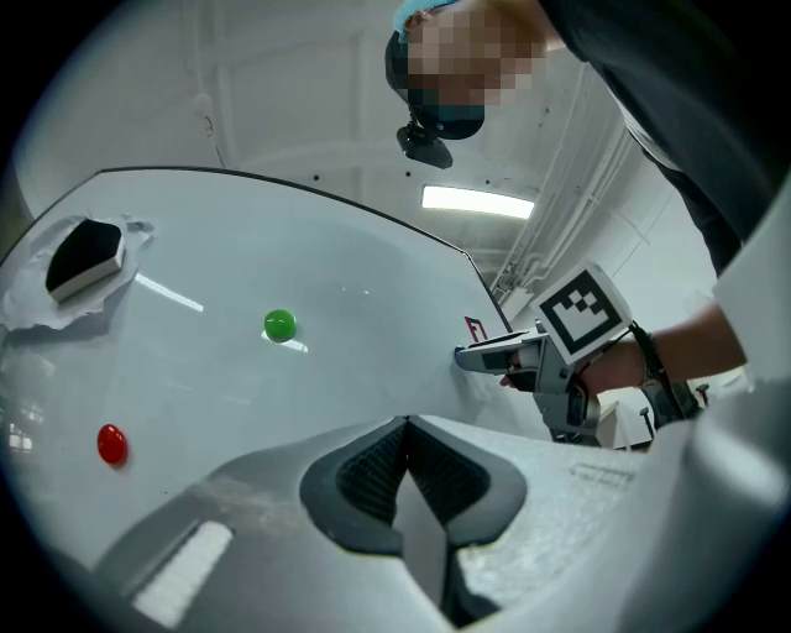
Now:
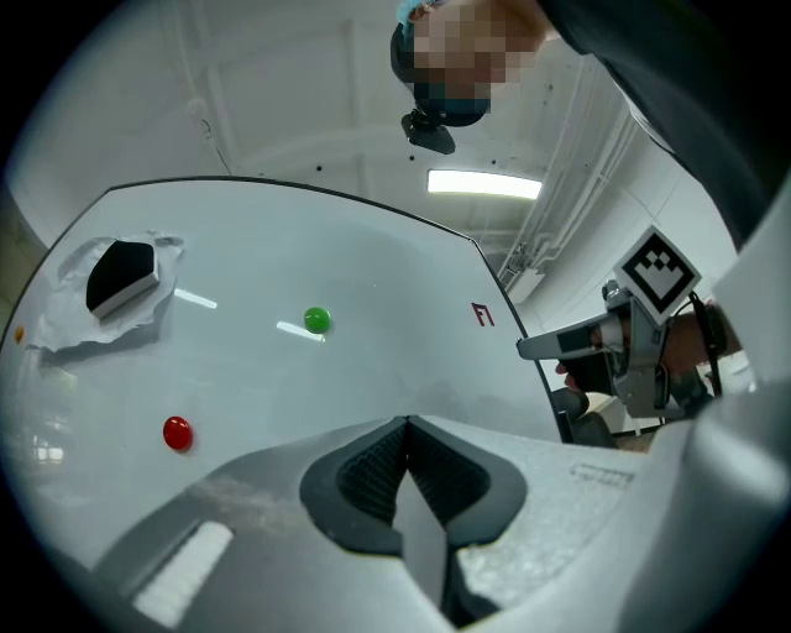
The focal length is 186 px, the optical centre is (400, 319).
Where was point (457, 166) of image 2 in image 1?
[452, 183]
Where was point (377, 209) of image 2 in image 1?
[367, 214]
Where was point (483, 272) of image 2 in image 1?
[476, 285]
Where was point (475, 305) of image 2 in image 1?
[468, 320]
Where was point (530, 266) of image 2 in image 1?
[520, 285]
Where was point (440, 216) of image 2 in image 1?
[433, 233]
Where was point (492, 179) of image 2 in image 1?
[485, 198]
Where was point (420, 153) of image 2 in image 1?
[416, 169]
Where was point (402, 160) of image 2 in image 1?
[398, 175]
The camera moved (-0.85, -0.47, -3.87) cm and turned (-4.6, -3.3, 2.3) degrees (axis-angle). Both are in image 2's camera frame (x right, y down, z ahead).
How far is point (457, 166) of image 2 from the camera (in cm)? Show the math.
In image 1: (452, 183)
Lens distortion: too large to triangulate
Depth ≈ 189.2 cm
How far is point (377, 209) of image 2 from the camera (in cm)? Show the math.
In image 1: (367, 214)
Lens distortion: too large to triangulate
Depth ≈ 43.5 cm
